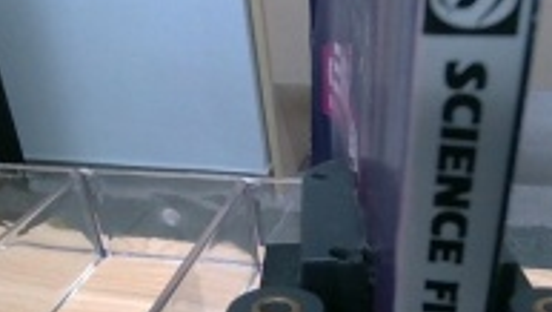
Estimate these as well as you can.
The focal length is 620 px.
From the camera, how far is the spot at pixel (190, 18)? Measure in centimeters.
Close to 154.3 cm.
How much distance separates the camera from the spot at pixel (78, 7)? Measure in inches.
Estimated at 63.5 in.
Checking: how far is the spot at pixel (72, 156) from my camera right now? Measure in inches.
Maybe 73.2 in.
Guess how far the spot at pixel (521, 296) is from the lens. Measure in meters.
About 0.074 m.
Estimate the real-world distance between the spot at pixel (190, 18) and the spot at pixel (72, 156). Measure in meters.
My estimate is 0.597 m.
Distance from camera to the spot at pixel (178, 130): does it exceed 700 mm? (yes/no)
yes
